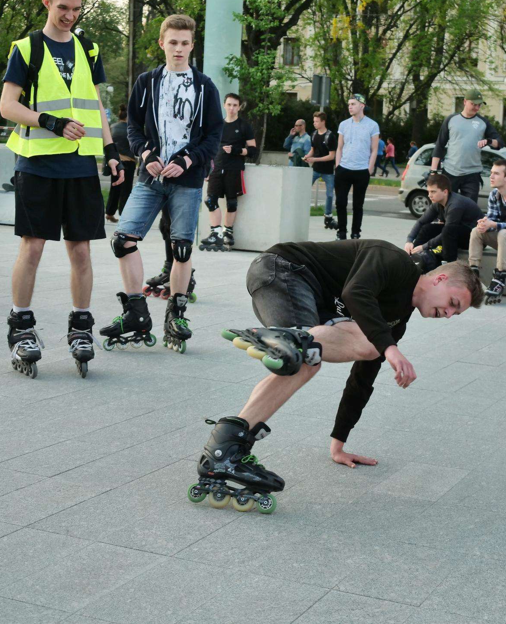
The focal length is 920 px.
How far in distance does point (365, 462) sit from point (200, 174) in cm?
279

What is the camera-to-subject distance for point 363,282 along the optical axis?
3.43m

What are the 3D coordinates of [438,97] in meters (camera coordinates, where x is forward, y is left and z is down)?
(44.89, -9.08, -10.53)

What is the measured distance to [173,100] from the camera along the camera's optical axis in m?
6.15

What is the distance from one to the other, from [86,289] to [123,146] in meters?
7.70

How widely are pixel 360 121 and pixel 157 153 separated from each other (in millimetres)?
6727

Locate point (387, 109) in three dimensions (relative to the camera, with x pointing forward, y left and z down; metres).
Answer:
(59.92, -8.83, -13.23)

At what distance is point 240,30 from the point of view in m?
12.4

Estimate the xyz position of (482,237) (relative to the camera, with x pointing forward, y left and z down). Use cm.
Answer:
(920, -231, -74)

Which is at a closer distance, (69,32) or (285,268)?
(285,268)

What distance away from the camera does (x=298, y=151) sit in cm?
2104

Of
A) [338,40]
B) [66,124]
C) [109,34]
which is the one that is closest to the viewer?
[66,124]

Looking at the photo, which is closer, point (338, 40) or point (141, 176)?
point (141, 176)

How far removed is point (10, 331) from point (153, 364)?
35.3 inches

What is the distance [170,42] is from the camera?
6.08 meters

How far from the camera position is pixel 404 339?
6868mm

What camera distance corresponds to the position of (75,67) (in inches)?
207

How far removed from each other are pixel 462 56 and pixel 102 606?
1596 inches

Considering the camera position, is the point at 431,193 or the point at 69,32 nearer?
the point at 69,32

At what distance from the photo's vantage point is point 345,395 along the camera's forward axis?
404cm

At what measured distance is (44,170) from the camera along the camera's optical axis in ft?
17.2

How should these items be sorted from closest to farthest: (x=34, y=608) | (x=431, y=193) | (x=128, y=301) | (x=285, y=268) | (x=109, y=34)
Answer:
1. (x=34, y=608)
2. (x=285, y=268)
3. (x=128, y=301)
4. (x=431, y=193)
5. (x=109, y=34)

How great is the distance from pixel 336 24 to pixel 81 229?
1269 inches
